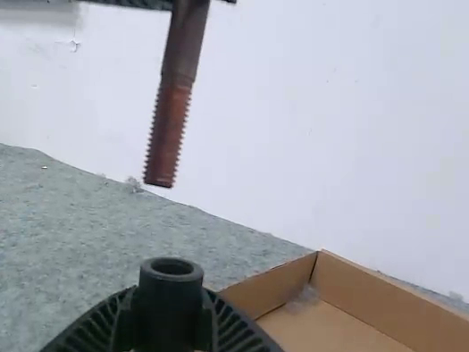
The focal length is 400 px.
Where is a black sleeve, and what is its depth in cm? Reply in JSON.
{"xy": [166, 322], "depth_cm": 11.4}
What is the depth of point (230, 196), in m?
0.512
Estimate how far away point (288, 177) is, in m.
0.468
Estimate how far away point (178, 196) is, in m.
0.554
